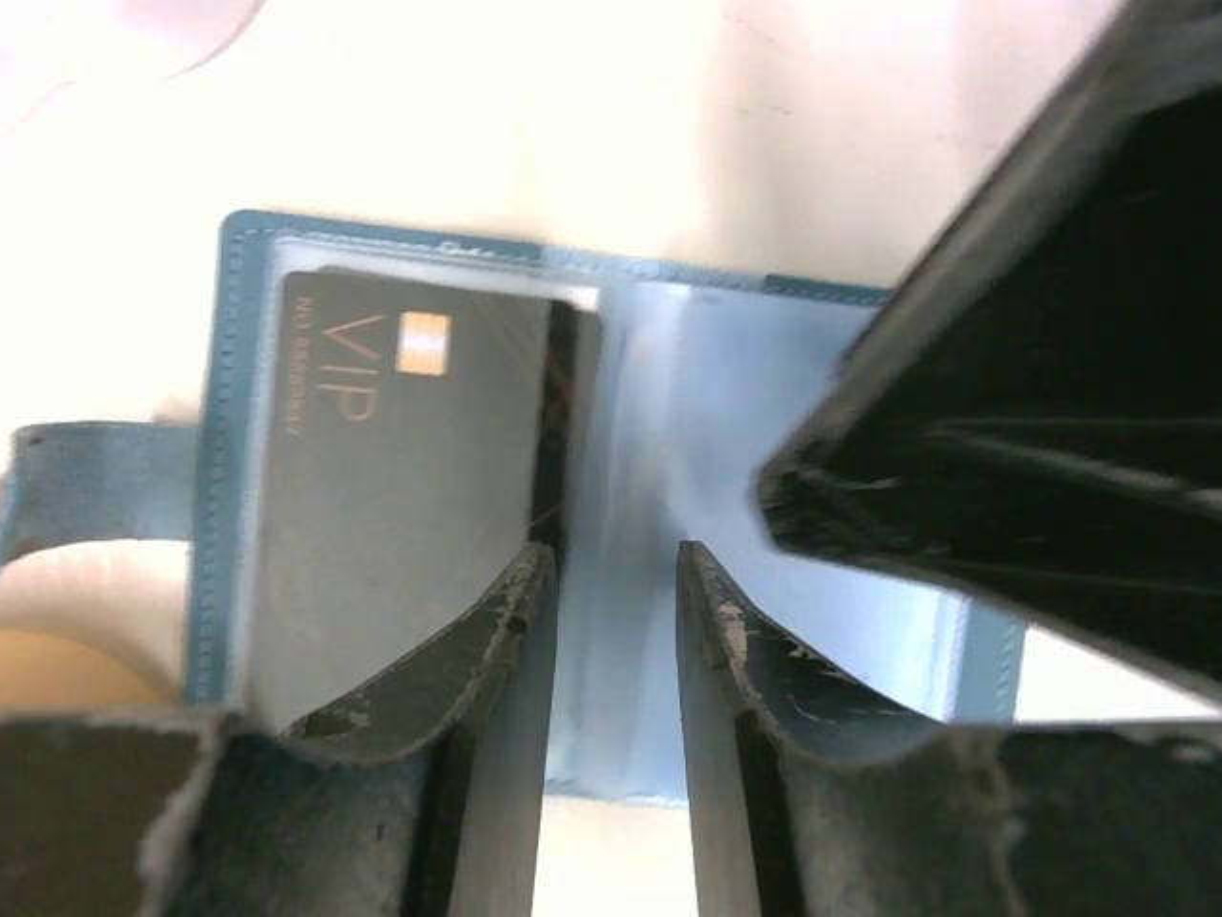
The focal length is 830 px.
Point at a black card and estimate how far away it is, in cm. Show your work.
Location: (422, 430)
Edges: (261, 493), (562, 532)
Size in pixels = √((562 − 261)² + (532 − 493)²) = 304 px
Actual size ≈ 5.6 cm
Distance = focal length × actual size ÷ size in pixels = 830 × 5.6 ÷ 304 = 15.3 cm
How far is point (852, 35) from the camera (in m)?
0.159
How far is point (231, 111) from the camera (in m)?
0.153
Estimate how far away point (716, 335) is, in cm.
15.3
